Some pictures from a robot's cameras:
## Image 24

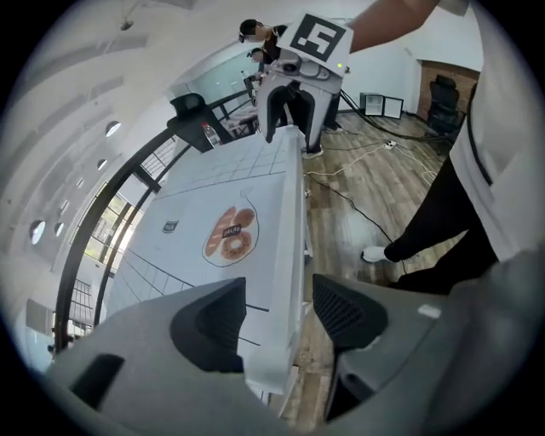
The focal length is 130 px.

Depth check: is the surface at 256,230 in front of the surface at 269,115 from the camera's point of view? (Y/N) N
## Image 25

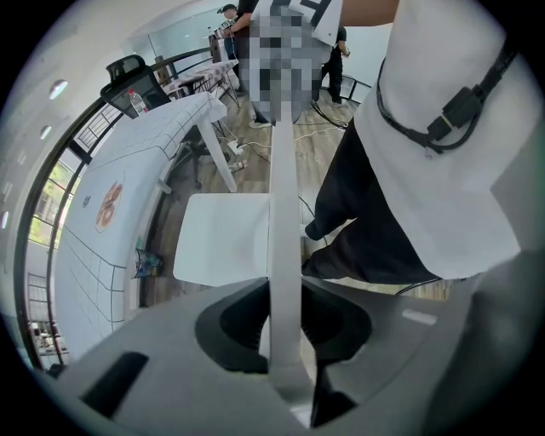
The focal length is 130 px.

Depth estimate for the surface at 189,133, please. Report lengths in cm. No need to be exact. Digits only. 76
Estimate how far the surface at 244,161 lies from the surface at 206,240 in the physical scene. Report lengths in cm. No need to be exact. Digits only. 92
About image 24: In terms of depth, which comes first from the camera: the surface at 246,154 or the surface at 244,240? surface at 244,240
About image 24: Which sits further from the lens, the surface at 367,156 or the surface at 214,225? surface at 367,156
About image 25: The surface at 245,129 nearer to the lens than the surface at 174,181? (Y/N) N
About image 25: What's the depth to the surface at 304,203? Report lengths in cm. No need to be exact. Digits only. 103
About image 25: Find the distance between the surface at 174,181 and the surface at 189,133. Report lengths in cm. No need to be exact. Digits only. 57
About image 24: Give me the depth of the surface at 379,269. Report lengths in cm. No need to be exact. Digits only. 71
